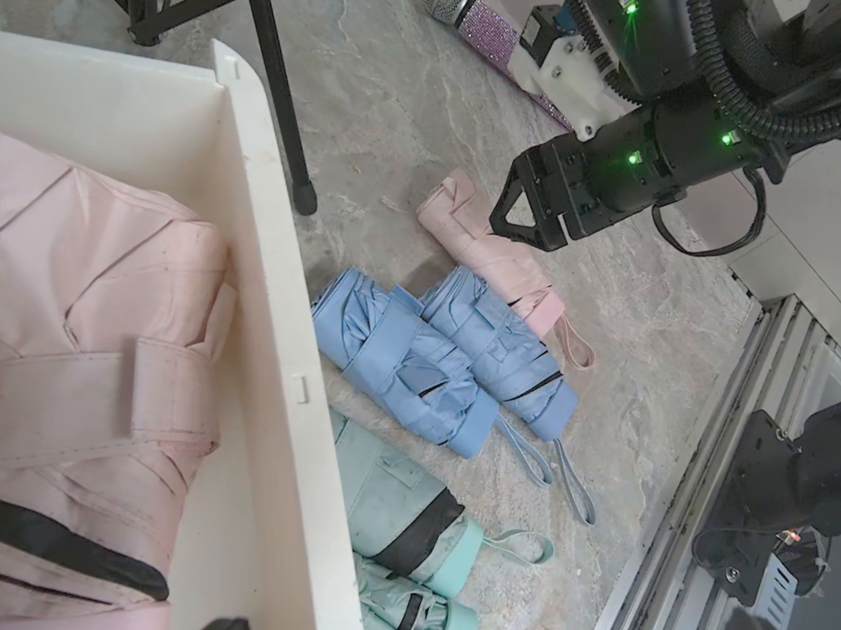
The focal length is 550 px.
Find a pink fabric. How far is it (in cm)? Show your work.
Position in the image: (456, 211)
Opposite edges: (435, 190), (594, 353)
Span in the image = sqrt((594 - 435)**2 + (353 - 190)**2) = 228 px
Real span ~ 21.2 cm
Distance from the camera = focal length * real span / span in the image = 550 * 21.2 / 228 = 51.1 cm
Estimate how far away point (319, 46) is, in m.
0.517
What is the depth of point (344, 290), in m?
0.400
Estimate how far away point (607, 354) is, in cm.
55.5
